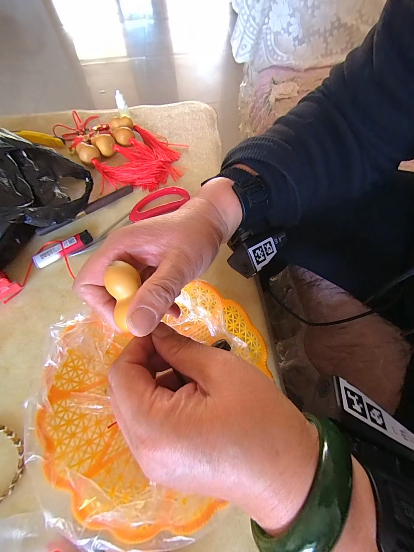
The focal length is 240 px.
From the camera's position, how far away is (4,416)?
0.252m

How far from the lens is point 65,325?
217 millimetres

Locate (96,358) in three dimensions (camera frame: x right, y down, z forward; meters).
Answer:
(-0.119, 0.089, 0.257)

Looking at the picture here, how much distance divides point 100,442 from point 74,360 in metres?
0.081

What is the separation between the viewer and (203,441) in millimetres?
110

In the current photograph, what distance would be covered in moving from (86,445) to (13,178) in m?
0.364

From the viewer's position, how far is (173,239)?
0.560ft

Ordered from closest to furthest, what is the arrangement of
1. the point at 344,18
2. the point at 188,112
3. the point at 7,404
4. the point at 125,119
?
the point at 7,404 → the point at 125,119 → the point at 188,112 → the point at 344,18

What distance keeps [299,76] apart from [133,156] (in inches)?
23.00

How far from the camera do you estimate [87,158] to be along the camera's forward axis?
0.401 m

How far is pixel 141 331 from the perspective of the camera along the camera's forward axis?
138mm

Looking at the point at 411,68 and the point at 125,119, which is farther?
the point at 125,119

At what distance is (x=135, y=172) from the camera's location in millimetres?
400

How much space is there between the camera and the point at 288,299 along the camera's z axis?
0.645m

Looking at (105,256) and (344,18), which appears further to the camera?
(344,18)

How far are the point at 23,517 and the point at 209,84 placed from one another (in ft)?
6.484

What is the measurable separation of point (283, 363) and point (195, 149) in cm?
50.0

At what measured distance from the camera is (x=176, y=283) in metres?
0.155

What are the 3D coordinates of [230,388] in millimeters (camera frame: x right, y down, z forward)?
(12, 59, 124)

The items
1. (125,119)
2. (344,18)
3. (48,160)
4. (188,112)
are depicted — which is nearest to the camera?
(48,160)

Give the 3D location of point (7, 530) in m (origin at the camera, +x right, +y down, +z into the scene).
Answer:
(-0.138, 0.175, 0.164)

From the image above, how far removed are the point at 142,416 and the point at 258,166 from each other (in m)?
0.217

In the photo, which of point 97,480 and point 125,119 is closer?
point 97,480
